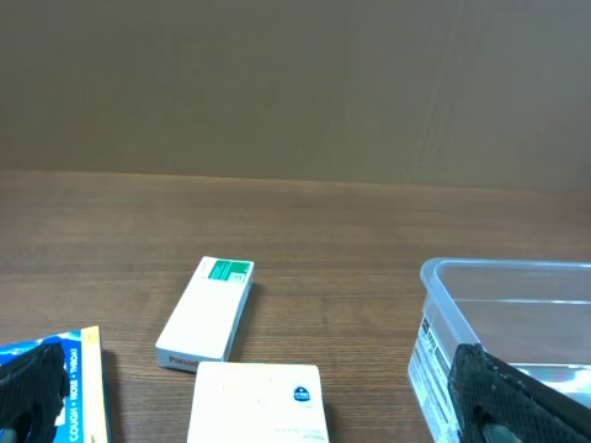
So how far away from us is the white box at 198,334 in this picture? Approximately 300 mm.
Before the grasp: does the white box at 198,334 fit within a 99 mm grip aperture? Yes.
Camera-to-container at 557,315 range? Approximately 297 mm.
